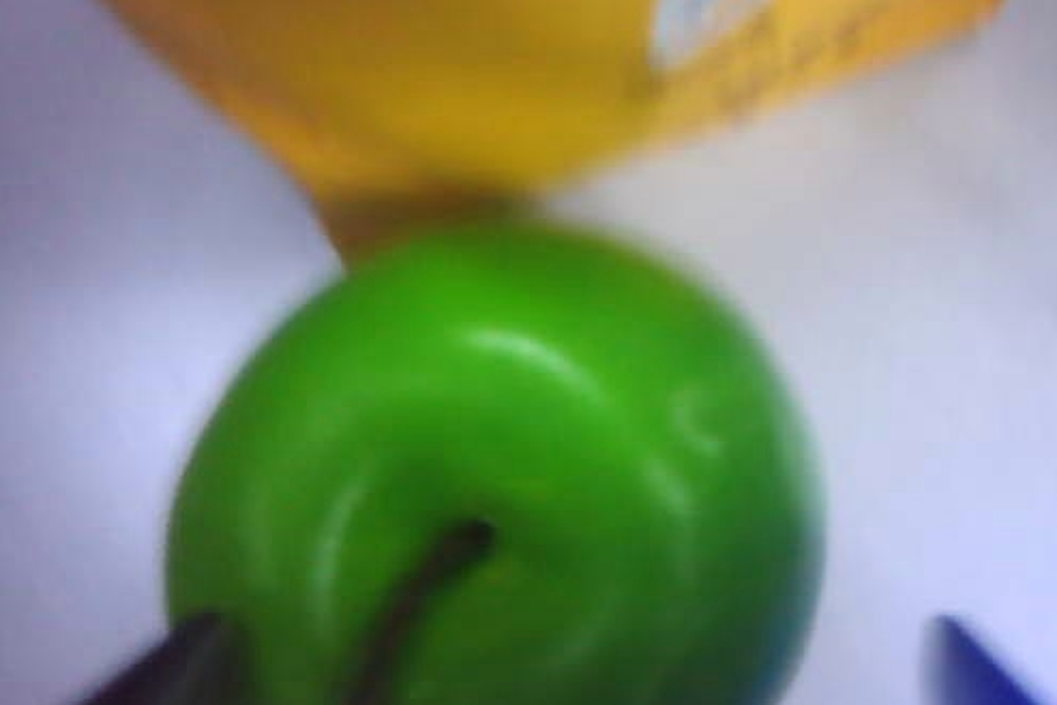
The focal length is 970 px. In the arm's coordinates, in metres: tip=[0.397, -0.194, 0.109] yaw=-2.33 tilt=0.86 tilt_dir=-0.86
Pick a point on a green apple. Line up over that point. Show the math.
Green apple: at (500, 485)
Spot straight below the gripper: (572, 628)
Error right in the picture ≈ -0.007 m
Error up in the picture ≈ 0.012 m
Picture right, in the arm's axes = (cos(yaw), sin(yaw)) = (cos(-2.33), sin(-2.33)) = (-0.688, -0.725)
Picture up, in the arm's axes = (-sin(yaw), cos(yaw)) = (0.725, -0.688)
Move = error right * picture right + error up * picture up = -0.007 * (-0.688, -0.725) + 0.012 * (0.725, -0.688) = (0.014, -0.003) m
Goal = tip + move = (0.397, -0.194) + (0.014, -0.003) = (0.411, -0.197) m
Length of the move = sqrt(0.014^2 + (-0.003)^2) = 0.014 m
Already lined up (within 0.02 m)? 0.014 < 0.02, so yes
